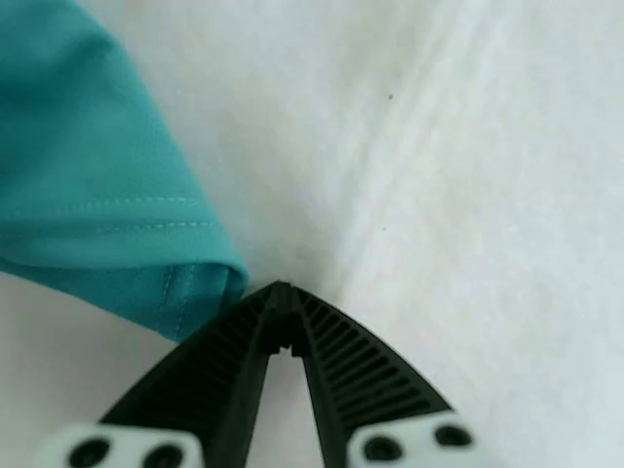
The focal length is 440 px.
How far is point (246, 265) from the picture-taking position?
13.4 centimetres

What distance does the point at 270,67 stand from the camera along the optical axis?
0.12 meters

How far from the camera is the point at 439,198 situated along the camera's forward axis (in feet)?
0.42

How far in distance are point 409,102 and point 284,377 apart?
0.09m

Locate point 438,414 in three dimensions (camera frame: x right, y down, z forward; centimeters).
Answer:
(2.3, 3.3, 8.0)

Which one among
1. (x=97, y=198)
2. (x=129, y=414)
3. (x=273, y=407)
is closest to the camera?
(x=129, y=414)

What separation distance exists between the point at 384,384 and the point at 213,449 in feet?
0.11

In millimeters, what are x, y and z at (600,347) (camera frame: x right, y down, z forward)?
(85, 34, 131)

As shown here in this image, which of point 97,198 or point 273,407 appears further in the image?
point 273,407

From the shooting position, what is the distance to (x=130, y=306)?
0.400 ft

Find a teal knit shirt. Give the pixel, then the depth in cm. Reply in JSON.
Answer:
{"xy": [88, 175], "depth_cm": 11.1}

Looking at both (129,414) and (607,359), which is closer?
(129,414)

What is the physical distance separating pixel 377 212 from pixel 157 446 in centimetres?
7.9

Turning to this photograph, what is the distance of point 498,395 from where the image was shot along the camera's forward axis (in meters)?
0.14

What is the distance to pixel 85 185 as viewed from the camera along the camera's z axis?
111 millimetres

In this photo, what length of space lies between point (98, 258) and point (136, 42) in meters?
0.06

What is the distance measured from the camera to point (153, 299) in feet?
0.40

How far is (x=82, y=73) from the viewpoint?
0.11 meters
